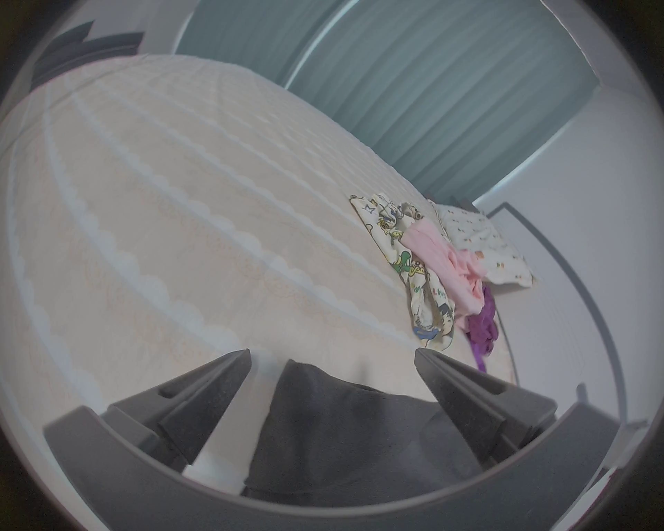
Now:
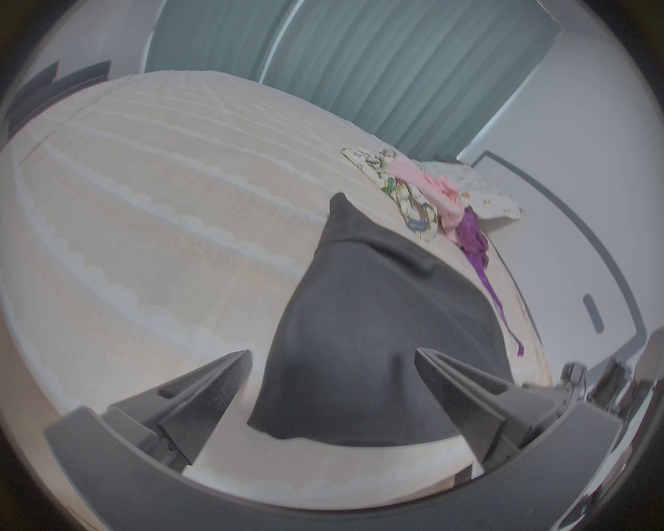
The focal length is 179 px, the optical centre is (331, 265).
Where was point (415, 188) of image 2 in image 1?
[435, 276]
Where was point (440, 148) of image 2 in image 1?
[457, 190]
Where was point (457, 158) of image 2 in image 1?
[473, 203]
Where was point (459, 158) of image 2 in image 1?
[475, 204]
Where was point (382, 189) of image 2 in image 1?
[392, 265]
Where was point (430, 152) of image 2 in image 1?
[446, 193]
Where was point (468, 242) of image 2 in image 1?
[477, 333]
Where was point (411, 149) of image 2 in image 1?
[427, 186]
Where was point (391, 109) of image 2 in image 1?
[415, 141]
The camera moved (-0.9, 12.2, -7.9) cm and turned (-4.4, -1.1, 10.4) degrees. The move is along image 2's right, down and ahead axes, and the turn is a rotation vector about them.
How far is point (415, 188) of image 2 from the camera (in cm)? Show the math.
Same point in image 1: (435, 276)
Lens distortion: too large to triangulate
Depth by eye ≈ 31.9 cm
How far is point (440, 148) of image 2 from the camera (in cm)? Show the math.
Same point in image 1: (457, 190)
Lens distortion: too large to triangulate
Depth by eye ≈ 128.0 cm
